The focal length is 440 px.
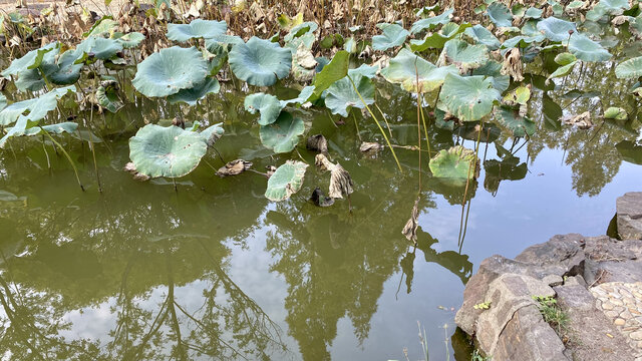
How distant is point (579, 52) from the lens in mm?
4039

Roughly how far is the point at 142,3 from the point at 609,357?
788 centimetres

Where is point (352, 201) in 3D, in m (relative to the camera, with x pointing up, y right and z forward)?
(-0.14, 0.21, 2.93)

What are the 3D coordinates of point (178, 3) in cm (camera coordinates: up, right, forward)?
(229, -185, 570)

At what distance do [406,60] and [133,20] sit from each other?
13.3ft

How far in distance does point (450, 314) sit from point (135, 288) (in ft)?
5.20

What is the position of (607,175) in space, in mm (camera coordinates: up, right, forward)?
(33, 2104, 3242)

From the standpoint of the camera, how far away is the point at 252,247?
2.59 meters

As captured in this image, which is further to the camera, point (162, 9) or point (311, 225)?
point (162, 9)

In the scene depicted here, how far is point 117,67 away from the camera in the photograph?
4.51 metres

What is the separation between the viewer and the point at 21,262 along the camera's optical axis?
97.8 inches

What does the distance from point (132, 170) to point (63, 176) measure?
626 mm

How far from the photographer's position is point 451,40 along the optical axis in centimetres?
352

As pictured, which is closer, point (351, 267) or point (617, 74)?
point (351, 267)

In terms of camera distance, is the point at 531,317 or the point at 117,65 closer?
the point at 531,317

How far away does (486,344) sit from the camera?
1.82 metres

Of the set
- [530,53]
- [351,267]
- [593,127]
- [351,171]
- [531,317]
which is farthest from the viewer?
[530,53]

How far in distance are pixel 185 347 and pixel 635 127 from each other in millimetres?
4143

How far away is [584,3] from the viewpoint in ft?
22.5

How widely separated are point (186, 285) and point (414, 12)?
520 centimetres

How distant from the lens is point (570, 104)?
14.6 feet

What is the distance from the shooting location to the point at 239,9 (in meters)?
5.17

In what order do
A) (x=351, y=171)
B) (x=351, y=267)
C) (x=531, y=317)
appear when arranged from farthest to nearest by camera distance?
(x=351, y=171)
(x=351, y=267)
(x=531, y=317)
